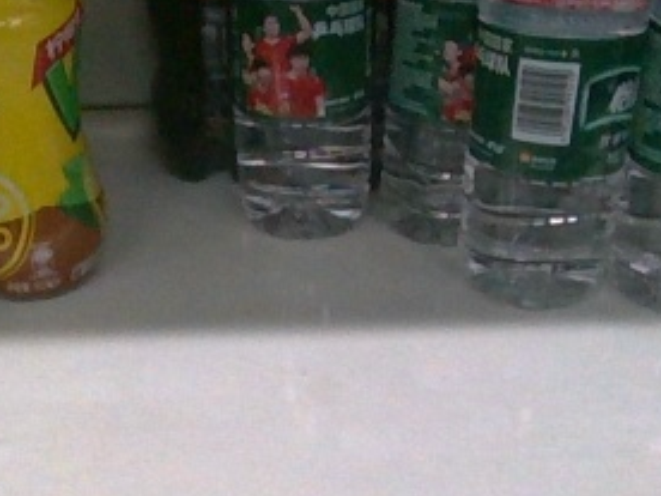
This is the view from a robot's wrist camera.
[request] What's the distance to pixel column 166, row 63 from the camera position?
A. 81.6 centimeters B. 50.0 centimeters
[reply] B. 50.0 centimeters
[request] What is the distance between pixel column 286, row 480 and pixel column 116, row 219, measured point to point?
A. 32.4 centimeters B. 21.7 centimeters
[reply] B. 21.7 centimeters
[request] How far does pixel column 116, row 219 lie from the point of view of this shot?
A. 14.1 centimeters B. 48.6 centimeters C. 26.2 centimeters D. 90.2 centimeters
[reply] B. 48.6 centimeters
